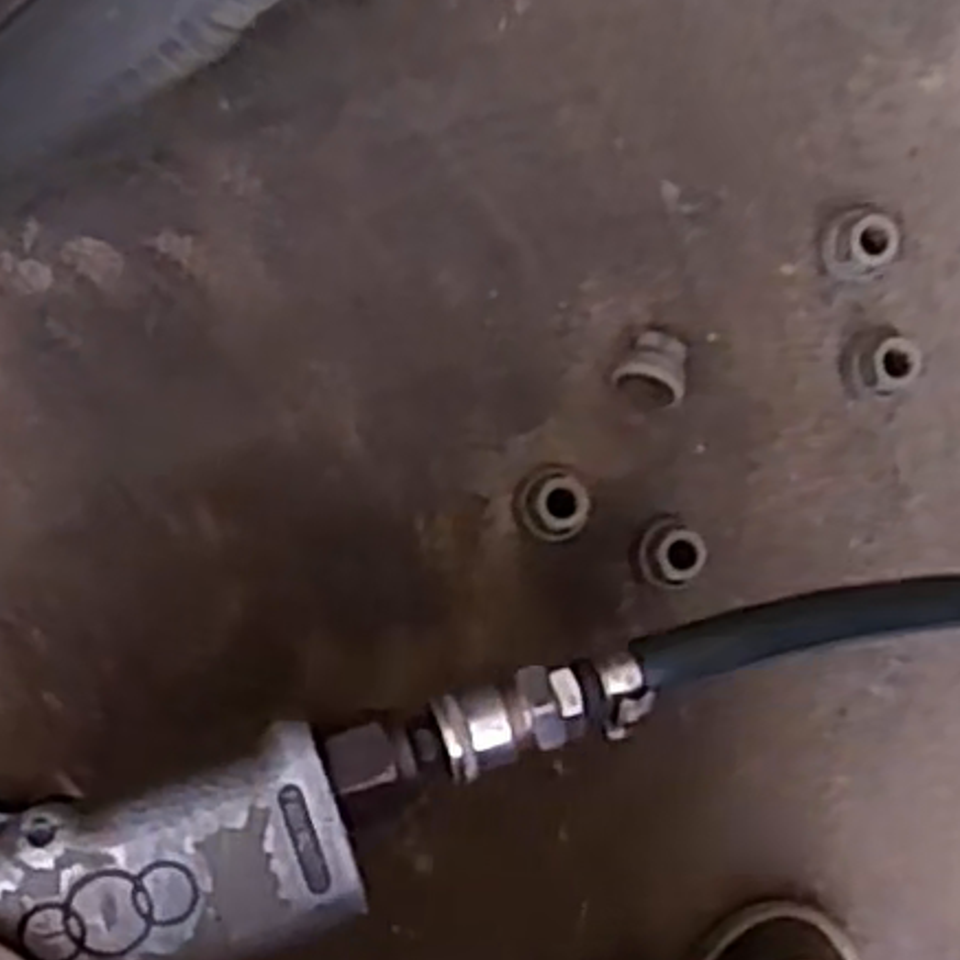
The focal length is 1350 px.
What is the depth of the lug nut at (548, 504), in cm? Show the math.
Edge pixels: (514, 504), (592, 504)
Actual span ≈ 3.3 cm
Span in the image = 592 - 514 = 78 px
Depth = focal length · actual span / span in the image = 1350 · 3.3 / 78 = 57.1 cm
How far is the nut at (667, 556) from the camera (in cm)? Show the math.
Edge pixels: (635, 553), (708, 553)
Actual span ≈ 3.1 cm
Span in the image = 708 - 635 = 73 px
Depth = focal length · actual span / span in the image = 1350 · 3.1 / 73 = 57.3 cm
